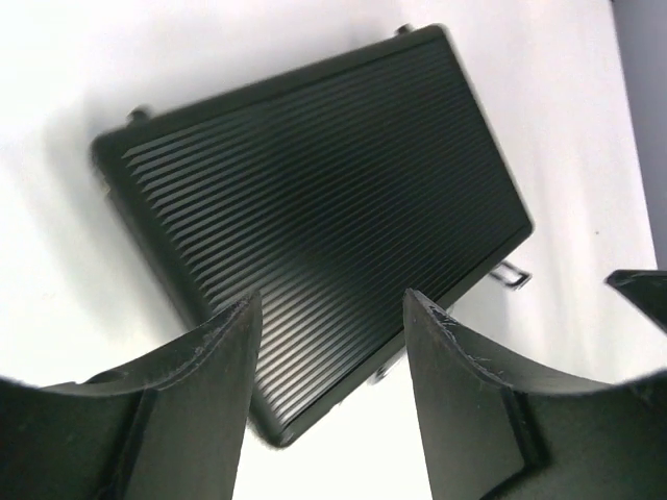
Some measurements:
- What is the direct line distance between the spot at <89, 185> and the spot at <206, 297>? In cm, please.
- About 11.1 cm.
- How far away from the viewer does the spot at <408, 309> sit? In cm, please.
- About 14.0 cm.
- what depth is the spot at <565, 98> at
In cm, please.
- About 52.6 cm.
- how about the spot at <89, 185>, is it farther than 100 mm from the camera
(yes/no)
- Yes.
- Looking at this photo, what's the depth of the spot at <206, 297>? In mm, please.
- About 222 mm.
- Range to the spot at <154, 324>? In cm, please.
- About 26.2 cm.
